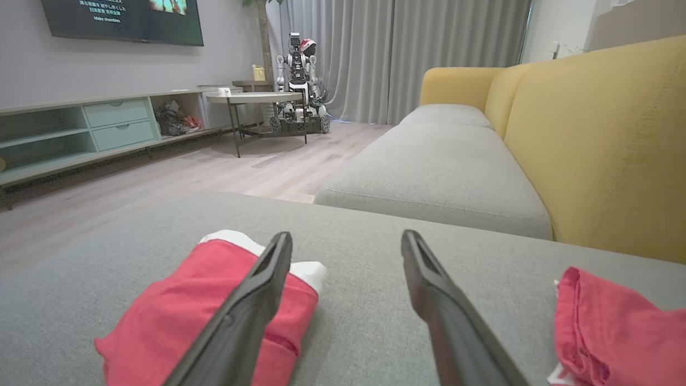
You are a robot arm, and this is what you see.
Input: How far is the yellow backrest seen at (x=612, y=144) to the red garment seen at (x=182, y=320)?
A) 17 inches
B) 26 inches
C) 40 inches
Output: B
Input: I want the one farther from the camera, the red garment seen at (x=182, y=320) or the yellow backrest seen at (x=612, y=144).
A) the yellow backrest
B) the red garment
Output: A
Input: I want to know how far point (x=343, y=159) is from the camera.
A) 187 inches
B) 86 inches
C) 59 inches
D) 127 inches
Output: B
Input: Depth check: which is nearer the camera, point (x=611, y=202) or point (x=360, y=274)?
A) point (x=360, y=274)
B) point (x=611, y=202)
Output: A
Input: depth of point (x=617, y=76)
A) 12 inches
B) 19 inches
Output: B
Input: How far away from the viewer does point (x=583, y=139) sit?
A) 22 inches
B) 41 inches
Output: A
